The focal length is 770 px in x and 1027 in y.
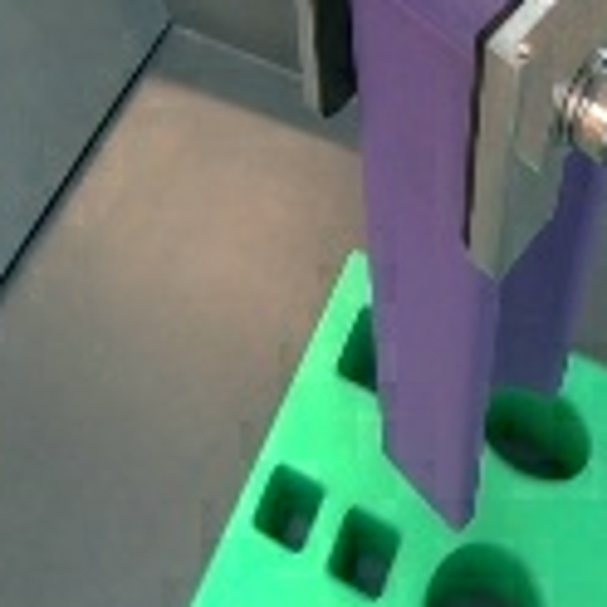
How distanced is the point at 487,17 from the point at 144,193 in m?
0.410

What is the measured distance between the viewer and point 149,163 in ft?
1.704

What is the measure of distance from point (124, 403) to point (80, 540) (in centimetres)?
6.2

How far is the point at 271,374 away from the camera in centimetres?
44.0

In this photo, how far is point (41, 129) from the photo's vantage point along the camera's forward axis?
515mm

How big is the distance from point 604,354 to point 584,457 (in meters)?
0.076

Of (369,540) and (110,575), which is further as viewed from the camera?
(110,575)

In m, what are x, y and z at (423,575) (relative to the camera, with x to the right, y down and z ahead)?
(0.053, 0.089, 0.331)

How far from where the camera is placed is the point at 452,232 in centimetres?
15.1

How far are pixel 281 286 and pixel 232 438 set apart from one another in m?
0.078

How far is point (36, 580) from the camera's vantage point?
0.411m

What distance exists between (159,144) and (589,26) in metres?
0.444

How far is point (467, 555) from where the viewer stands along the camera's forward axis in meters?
0.342

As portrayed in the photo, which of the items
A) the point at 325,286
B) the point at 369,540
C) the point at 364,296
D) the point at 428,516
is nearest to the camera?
the point at 428,516

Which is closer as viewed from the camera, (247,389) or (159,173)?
(247,389)

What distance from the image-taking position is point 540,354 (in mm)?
228

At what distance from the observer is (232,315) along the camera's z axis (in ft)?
1.510

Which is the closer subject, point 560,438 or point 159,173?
point 560,438

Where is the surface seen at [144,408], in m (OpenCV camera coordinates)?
(-0.089, 0.045, 0.443)

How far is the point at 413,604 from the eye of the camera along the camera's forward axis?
32.6cm

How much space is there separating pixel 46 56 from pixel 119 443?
21.2 cm

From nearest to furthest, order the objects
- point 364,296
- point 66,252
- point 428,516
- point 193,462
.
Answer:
point 428,516
point 364,296
point 193,462
point 66,252

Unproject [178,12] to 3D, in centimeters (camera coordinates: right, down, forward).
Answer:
(-8.9, -15.9, 56.7)
